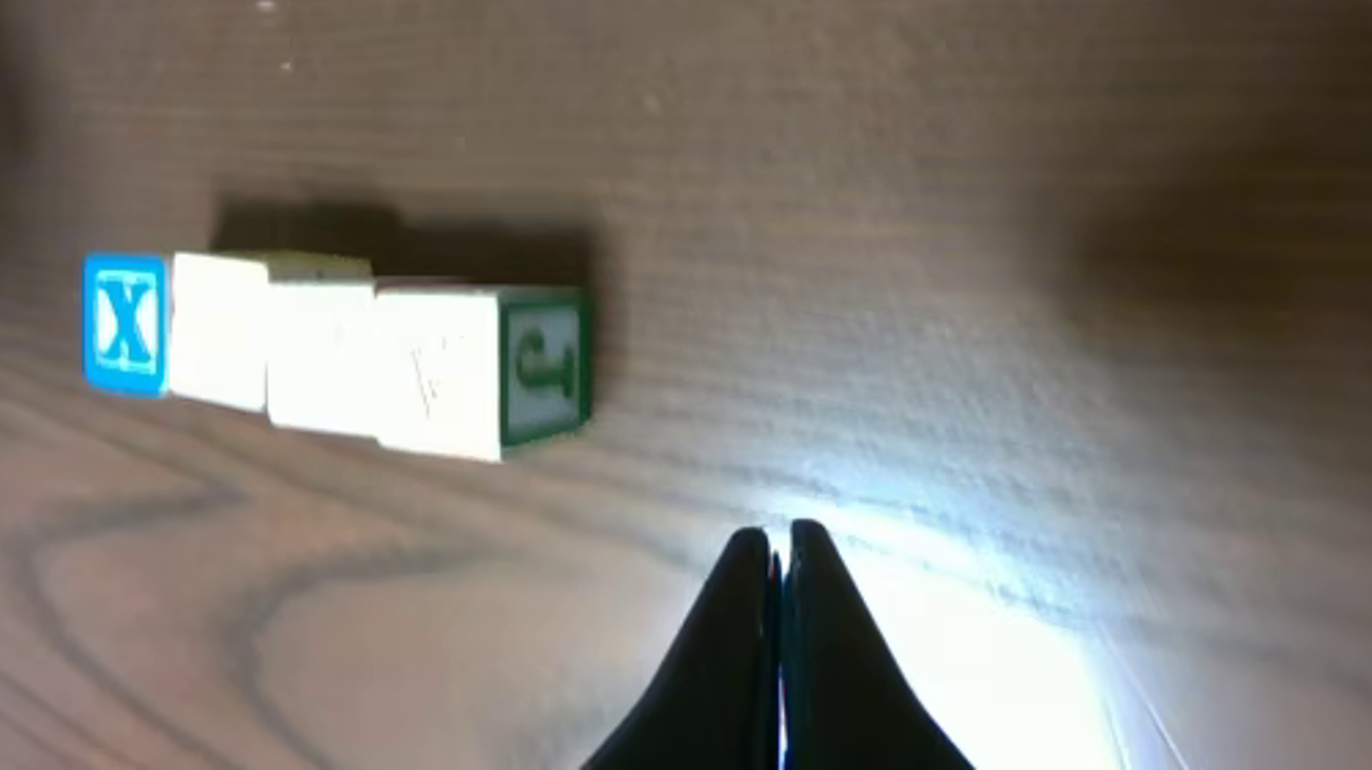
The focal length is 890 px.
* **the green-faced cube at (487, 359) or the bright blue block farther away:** bright blue block
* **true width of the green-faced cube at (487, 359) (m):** 0.041
